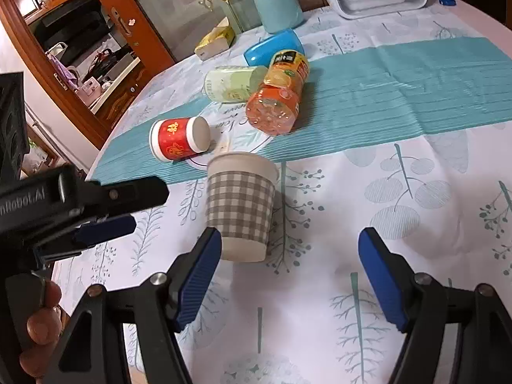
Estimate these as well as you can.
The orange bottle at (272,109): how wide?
5.1 cm.
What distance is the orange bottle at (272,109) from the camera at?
27.0 cm.
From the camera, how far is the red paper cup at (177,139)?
30.9 cm.
